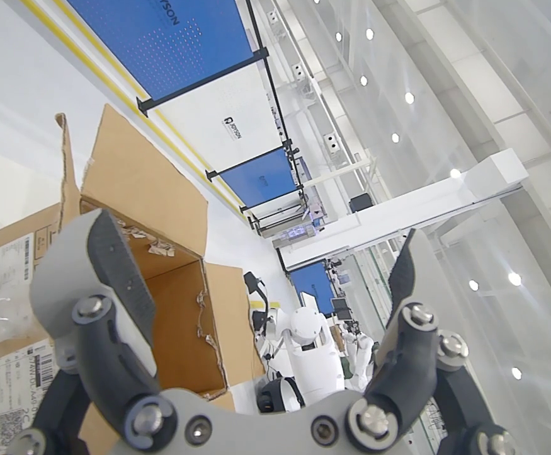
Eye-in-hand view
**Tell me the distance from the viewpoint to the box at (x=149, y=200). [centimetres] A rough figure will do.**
42 centimetres

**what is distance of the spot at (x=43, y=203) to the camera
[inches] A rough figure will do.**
17 inches

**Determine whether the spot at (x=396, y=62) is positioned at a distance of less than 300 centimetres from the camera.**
Nope

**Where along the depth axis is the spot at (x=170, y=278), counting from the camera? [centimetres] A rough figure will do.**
57 centimetres

